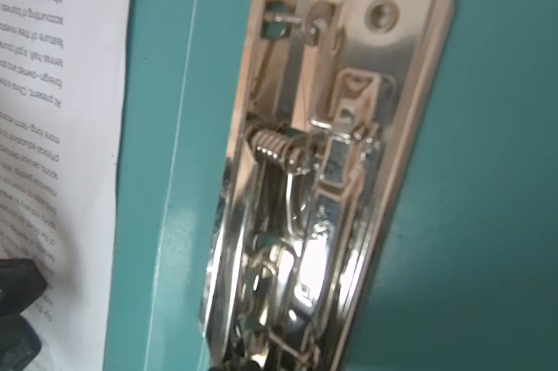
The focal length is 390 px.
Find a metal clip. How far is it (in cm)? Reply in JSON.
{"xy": [342, 49], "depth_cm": 7.5}
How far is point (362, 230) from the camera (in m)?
0.077
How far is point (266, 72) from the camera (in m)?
0.083
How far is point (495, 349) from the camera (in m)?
0.070
